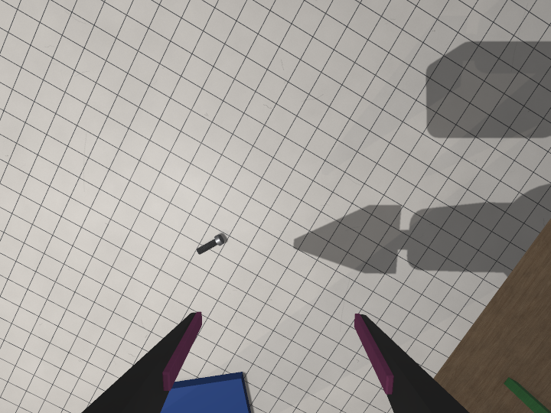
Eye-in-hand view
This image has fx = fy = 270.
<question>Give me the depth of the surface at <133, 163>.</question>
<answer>220mm.</answer>
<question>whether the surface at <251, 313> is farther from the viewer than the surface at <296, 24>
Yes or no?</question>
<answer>Yes.</answer>
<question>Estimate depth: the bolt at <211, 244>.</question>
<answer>221mm.</answer>
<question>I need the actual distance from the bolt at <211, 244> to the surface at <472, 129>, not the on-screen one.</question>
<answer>231mm.</answer>
